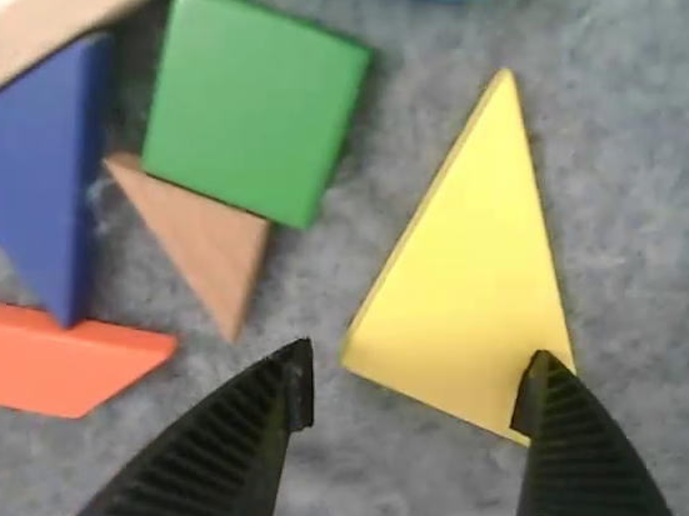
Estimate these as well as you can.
Which is at a greater distance from the camera, the green square at x=253, y=100 or the yellow triangle at x=472, y=270?
=> The yellow triangle
How far off is pixel x=143, y=81 from the green square at x=253, y=100? (Unit: mm)
=> 26 mm
How far apart, point to point, are pixel x=495, y=203 and the yellow triangle at x=472, y=270? (Unit: mm)
=> 17 mm
Q: distance between pixel x=26, y=46 and pixel x=216, y=244? (Unit: mm)
=> 50 mm
i need the depth for pixel x=216, y=244
(Unit: mm)
=> 124 mm
